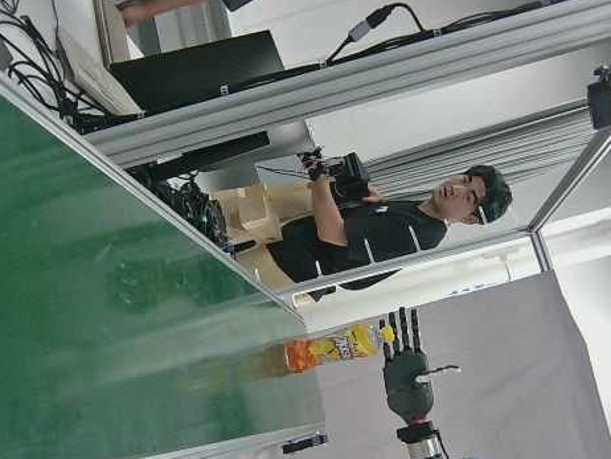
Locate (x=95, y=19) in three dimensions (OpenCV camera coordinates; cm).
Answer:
(-40.6, -40.8, 120.4)

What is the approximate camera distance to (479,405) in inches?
67.31

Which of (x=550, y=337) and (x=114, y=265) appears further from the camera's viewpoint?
(x=550, y=337)

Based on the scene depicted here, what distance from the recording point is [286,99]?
2.503ft

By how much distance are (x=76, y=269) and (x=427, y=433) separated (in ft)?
3.09

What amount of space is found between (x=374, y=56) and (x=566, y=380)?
131.0 centimetres

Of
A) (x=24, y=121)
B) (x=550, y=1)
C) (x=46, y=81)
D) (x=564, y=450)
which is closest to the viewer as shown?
(x=24, y=121)

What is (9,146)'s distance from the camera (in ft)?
1.10

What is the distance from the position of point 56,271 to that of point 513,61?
0.62 metres

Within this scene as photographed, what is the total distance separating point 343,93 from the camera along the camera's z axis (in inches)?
30.22

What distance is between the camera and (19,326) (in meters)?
0.30

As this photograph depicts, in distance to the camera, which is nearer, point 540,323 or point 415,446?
point 415,446

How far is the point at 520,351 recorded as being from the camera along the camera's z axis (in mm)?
1727

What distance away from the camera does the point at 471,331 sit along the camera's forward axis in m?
1.77

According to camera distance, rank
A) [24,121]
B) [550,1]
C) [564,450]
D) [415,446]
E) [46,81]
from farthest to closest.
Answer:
[564,450] > [415,446] > [46,81] > [550,1] > [24,121]

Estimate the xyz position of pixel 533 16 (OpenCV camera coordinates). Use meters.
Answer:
(0.273, -0.255, 0.724)

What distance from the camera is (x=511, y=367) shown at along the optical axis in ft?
5.64

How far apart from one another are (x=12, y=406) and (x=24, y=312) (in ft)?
0.16

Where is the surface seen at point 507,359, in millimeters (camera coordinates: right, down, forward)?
(580, 373, 1728)

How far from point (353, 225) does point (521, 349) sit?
0.63 m

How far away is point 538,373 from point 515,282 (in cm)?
26.9

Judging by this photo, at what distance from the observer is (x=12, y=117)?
0.34 metres

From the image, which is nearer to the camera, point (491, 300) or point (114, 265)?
point (114, 265)
